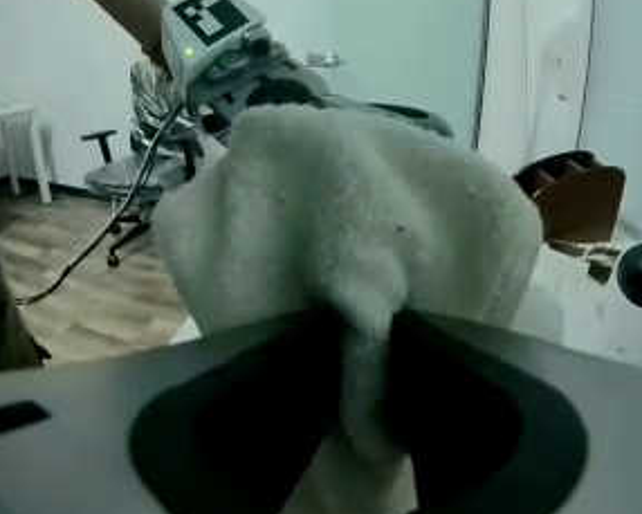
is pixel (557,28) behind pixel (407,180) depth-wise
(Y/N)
Y

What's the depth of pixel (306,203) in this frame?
0.3 ft

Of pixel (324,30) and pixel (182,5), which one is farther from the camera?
pixel (324,30)

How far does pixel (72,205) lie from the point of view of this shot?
8.7 ft

